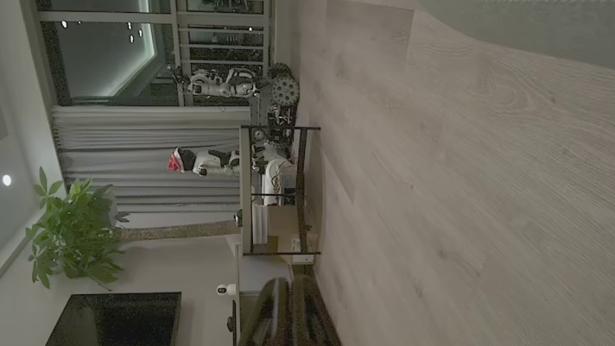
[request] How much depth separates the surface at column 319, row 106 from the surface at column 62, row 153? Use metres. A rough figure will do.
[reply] 1.2 meters
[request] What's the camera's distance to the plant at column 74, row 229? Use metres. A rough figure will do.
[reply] 3.0 meters
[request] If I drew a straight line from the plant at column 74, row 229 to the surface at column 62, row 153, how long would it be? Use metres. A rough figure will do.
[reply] 1.2 meters
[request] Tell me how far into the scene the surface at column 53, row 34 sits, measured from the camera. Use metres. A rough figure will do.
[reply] 3.8 meters
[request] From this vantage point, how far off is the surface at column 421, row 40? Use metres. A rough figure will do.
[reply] 1.2 meters
